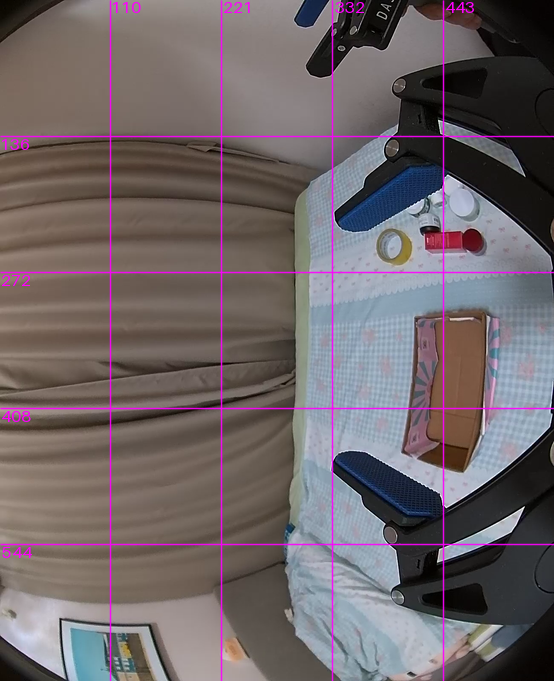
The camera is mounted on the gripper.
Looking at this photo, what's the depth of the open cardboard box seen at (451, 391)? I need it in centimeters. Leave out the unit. 50.0
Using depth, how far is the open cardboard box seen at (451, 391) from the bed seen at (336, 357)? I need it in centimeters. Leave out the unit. 45.3
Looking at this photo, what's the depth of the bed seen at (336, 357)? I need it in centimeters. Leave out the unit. 90.7
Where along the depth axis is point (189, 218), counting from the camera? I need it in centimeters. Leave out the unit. 87.8
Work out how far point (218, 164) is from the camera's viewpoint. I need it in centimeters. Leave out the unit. 90.2
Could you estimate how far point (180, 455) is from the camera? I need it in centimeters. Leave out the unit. 87.1
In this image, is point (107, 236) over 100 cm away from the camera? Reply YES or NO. NO
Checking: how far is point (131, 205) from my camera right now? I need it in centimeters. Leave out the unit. 75.0
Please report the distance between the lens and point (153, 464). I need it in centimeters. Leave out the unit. 83.3
